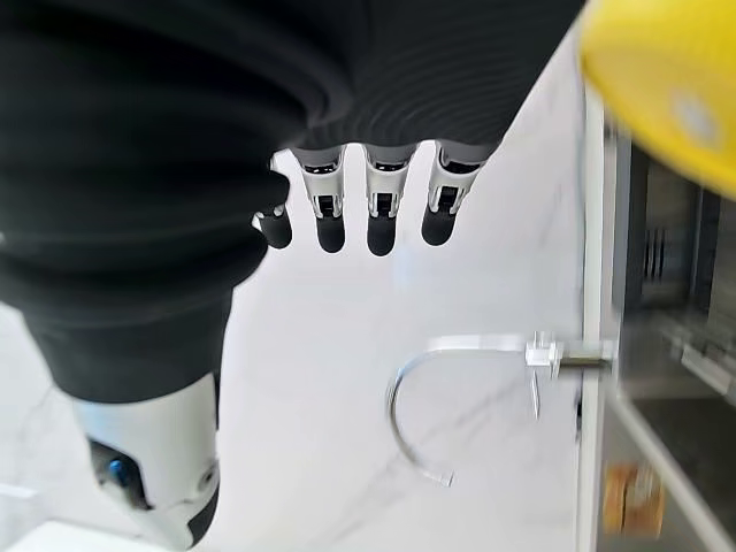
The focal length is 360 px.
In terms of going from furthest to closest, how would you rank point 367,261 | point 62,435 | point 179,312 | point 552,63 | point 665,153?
point 62,435
point 367,261
point 552,63
point 665,153
point 179,312

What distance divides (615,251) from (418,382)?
14.91 inches

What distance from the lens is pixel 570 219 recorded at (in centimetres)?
52.1

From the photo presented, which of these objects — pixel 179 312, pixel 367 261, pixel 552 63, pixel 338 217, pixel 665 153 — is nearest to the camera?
pixel 179 312

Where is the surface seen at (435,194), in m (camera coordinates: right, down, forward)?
(0.035, -0.041, 0.146)

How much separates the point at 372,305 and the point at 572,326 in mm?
318

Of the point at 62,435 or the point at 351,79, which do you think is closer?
the point at 351,79

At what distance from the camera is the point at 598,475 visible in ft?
1.651

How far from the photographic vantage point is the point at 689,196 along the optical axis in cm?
34.1

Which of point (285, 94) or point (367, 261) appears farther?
point (367, 261)

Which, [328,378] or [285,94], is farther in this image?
[328,378]

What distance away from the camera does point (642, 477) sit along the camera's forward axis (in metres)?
0.478

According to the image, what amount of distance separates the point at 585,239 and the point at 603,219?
0.089 metres

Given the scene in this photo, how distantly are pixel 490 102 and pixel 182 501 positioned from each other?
103 mm

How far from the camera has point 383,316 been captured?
2.123 ft

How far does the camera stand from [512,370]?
606mm

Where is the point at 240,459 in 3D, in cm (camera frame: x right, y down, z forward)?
(-25.4, 38.4, 84.3)

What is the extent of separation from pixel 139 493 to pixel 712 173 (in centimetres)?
35.4

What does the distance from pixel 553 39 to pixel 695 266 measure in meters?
0.424

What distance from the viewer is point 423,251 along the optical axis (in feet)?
1.948

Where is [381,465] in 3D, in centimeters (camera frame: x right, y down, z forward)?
(6.4, 34.6, 73.4)

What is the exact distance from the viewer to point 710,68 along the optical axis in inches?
6.16

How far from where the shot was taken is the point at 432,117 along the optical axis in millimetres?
80
